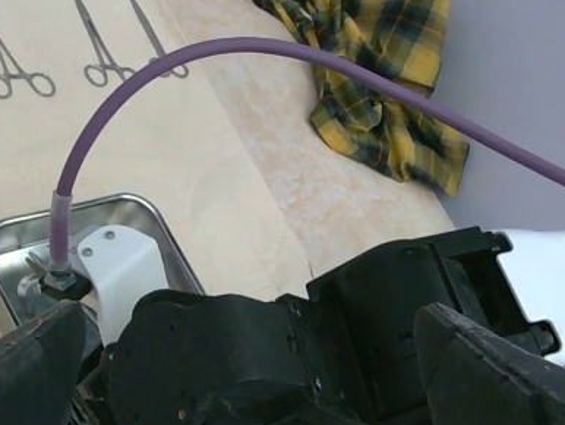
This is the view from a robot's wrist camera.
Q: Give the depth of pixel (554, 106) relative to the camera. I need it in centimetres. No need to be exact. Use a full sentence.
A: The depth of pixel (554, 106) is 86 centimetres.
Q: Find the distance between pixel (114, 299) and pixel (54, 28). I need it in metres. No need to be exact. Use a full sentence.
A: Between pixel (114, 299) and pixel (54, 28), the distance is 0.42 metres.
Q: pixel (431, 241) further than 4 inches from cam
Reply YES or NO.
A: YES
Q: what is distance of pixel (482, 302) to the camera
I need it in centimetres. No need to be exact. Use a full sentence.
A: Seen from the camera, pixel (482, 302) lies at a depth of 25 centimetres.
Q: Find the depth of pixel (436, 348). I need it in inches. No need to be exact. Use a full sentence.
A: Relative to the camera, pixel (436, 348) sits at a depth of 5 inches.
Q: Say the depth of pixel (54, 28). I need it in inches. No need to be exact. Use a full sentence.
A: In this image, the depth of pixel (54, 28) is roughly 24 inches.
